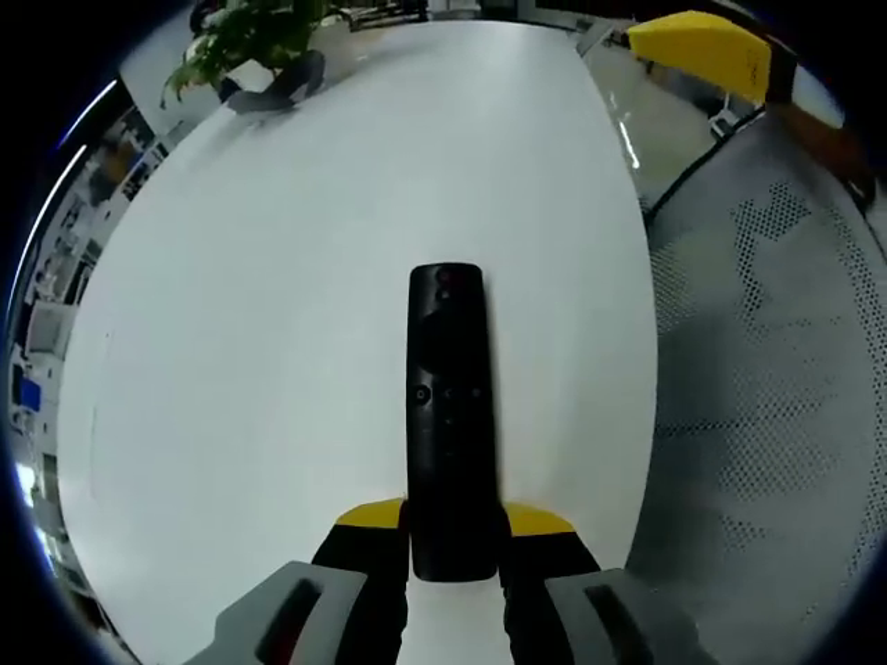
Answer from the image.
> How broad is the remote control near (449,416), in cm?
3.5
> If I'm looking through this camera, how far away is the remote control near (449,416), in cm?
11.4
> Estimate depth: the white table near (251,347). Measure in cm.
15.6
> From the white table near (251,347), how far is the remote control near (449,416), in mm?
141
